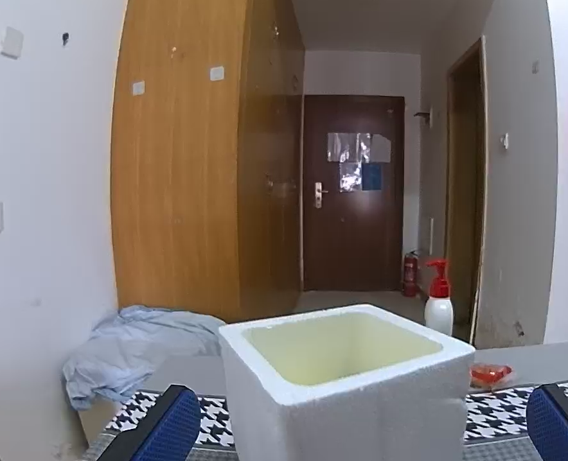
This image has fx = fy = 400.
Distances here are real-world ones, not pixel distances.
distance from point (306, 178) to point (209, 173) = 2567 mm.
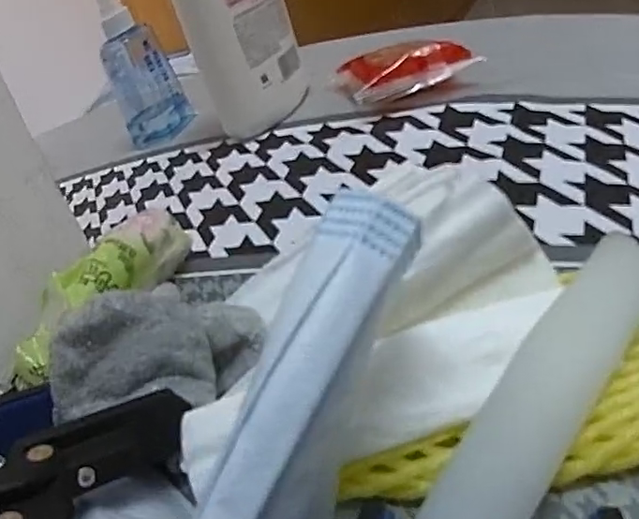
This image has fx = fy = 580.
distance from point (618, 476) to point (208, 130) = 343 mm.
